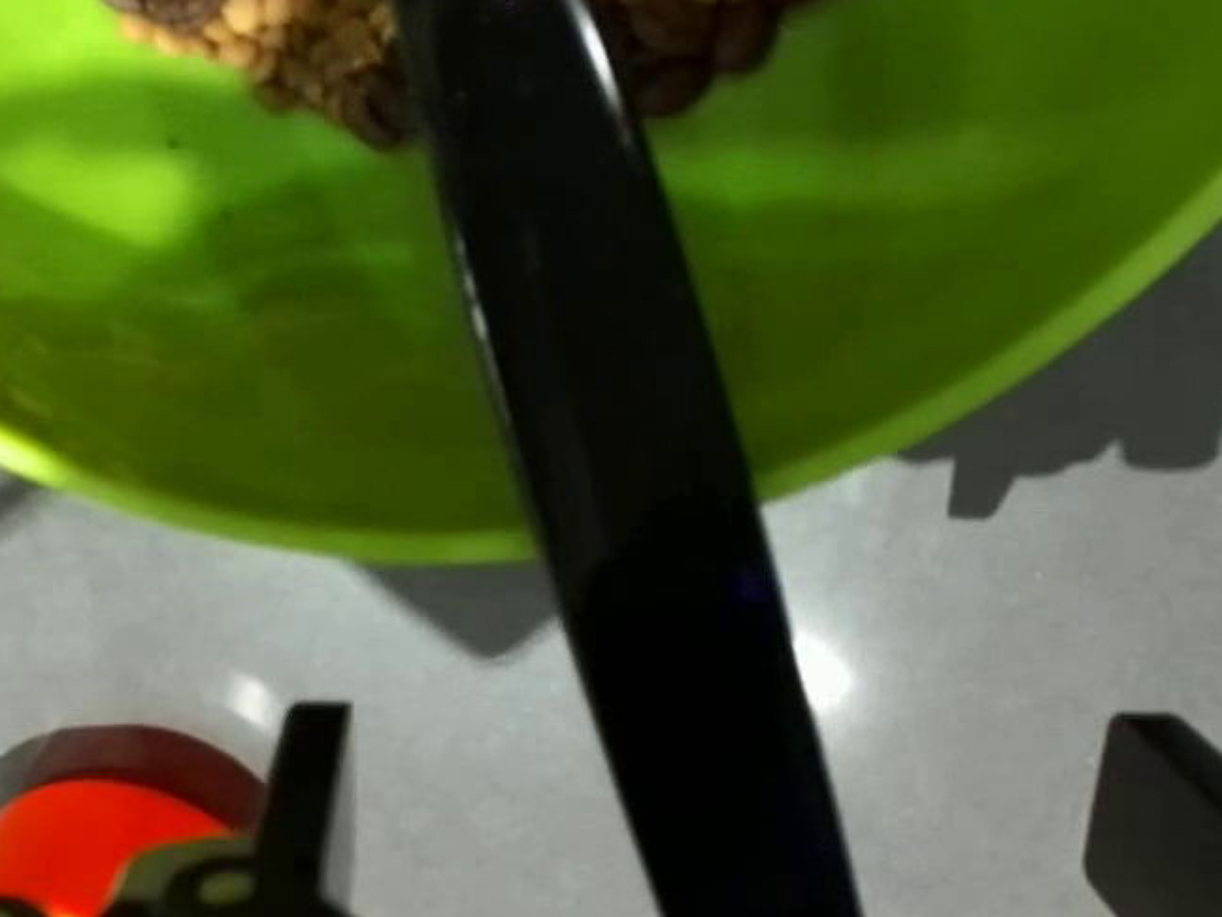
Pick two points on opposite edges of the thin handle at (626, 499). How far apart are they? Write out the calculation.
True size ≈ 1.9 cm
Edges: (539, 526), (746, 463)
Size in pixels = √((746 − 539)² + (526 − 463)²) = 216 px
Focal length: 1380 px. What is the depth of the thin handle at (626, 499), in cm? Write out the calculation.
Depth = focal length × true size / size in pixels = 1380 × 1.9 / 216 = 12.1 cm
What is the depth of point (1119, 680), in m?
0.242
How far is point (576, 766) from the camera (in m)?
0.252
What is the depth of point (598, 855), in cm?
25.9
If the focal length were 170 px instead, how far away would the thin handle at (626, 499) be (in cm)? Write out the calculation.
Depth = focal length × true size / size in pixels = 170 × 1.9 / 216 = 1.5 cm
